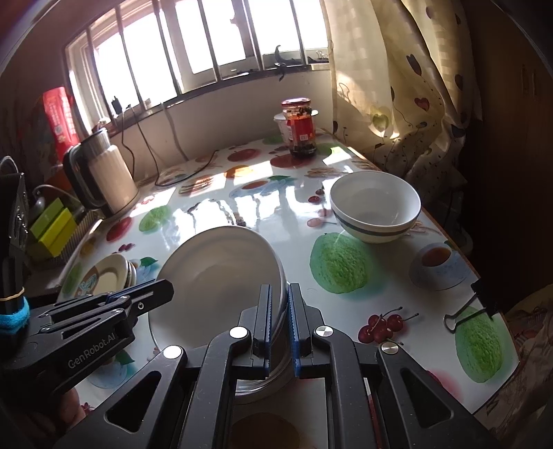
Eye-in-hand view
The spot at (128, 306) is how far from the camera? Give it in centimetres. Roughly 10.4 cm from the viewpoint.
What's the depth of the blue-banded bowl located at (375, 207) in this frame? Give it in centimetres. About 25.5 cm from the camera.
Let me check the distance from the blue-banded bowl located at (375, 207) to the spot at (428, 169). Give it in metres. Somewhere around 0.351 m.
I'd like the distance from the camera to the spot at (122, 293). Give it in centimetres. Depth: 12.1 cm.
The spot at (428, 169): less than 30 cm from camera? no
